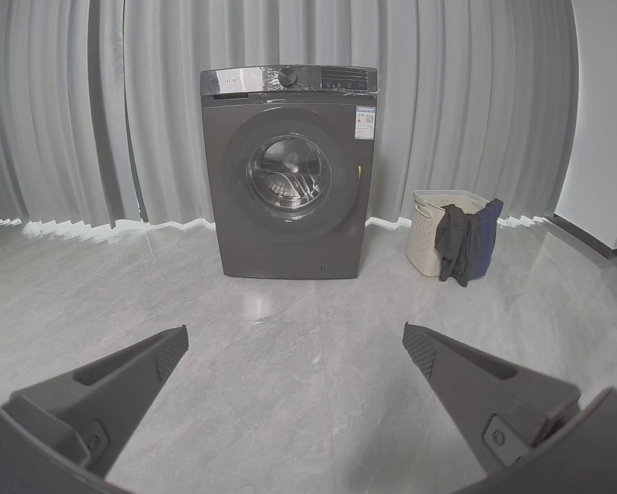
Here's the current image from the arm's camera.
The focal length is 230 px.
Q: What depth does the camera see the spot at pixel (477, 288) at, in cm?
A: 95.9 centimeters.
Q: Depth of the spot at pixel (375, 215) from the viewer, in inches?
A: 60.7 inches.
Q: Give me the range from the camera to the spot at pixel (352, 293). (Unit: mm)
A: 958 millimeters.
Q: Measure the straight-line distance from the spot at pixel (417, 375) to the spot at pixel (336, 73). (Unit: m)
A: 0.965 meters.
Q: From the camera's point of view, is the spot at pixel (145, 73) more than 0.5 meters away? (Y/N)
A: Y.
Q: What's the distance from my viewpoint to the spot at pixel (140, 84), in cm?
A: 92.0 centimeters.
